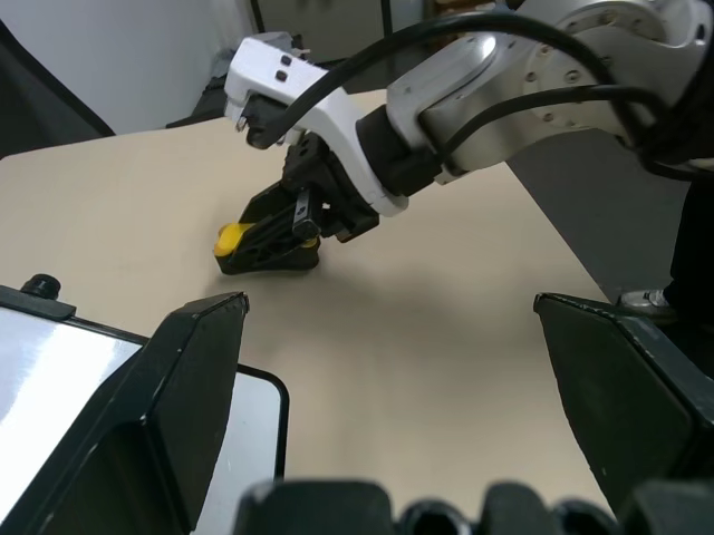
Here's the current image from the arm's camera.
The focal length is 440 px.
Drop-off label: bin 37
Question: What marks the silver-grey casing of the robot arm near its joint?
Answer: It is dotted with small round screws or bolts.

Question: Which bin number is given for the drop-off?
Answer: Bin 37

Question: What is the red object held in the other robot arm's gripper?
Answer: The object in that gripper is yellow, not red, and it's mostly hidden by the black fingers.

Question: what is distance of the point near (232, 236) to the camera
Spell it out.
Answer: Twenty-nine centimetres.

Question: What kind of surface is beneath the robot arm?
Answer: A beige tabletop

